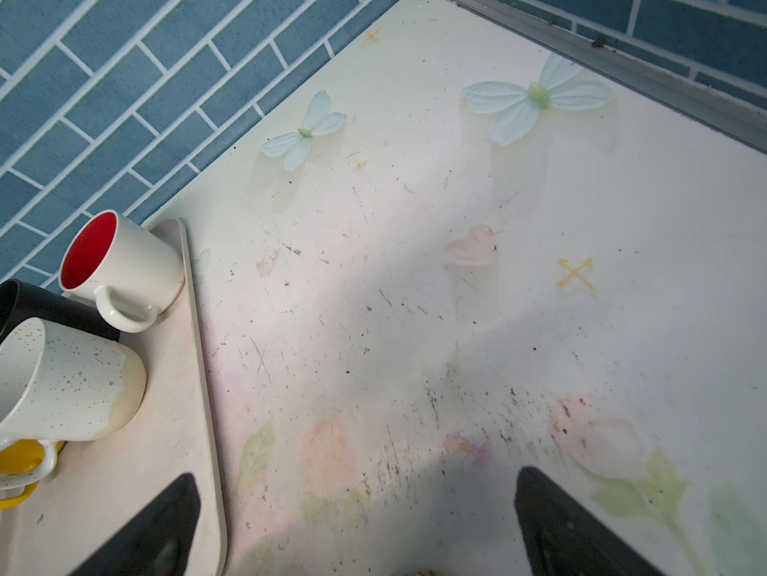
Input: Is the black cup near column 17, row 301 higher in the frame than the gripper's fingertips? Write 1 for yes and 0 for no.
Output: 1.
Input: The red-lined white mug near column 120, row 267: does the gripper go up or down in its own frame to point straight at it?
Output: Down.
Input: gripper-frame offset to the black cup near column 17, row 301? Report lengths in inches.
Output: 12.4 in to the left; 1.9 in down; 8.5 in forward.
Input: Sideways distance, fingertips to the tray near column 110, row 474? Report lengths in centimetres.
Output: 22.7 cm to the left.
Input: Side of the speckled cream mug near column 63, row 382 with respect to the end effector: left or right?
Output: Left.
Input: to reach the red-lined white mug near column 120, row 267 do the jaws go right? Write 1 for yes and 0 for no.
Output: 0
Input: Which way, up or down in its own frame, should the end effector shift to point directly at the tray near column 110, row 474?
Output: Down.
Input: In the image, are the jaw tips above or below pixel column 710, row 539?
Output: Above.
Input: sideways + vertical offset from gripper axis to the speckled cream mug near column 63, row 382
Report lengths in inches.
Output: 9.0 in to the left; 3.2 in down.
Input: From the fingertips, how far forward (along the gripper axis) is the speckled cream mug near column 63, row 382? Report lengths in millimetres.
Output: 144 mm.
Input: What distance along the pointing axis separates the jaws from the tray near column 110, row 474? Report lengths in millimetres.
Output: 144 mm.
